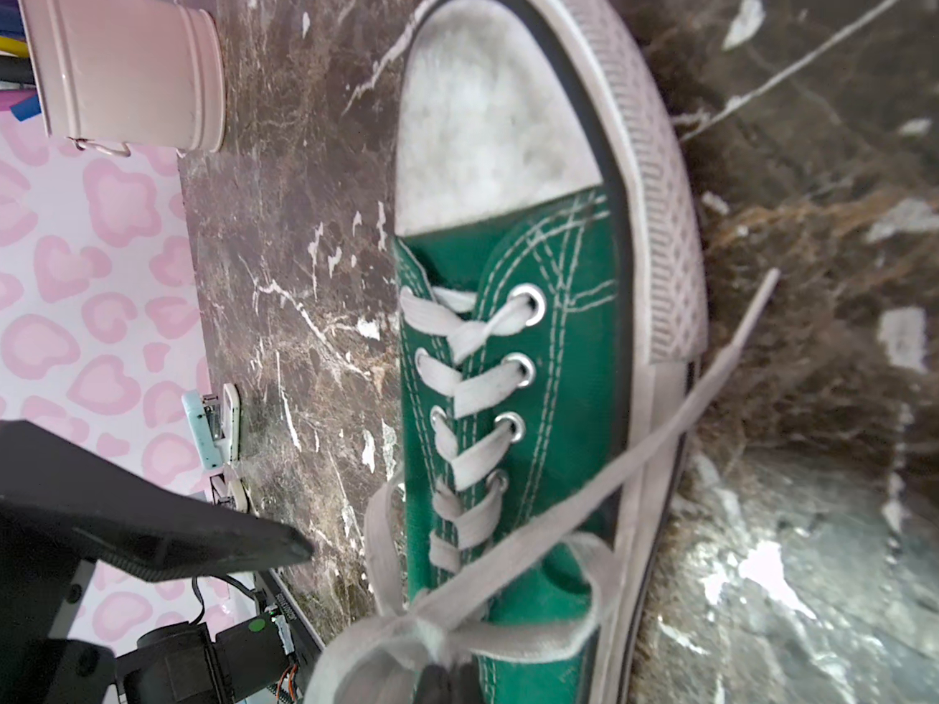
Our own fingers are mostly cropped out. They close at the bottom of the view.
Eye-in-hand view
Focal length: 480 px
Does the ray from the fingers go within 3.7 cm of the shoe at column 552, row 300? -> no
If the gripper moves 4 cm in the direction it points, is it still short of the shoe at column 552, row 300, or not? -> yes
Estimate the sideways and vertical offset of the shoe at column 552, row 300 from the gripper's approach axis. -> 2.6 cm to the right; 5.9 cm up
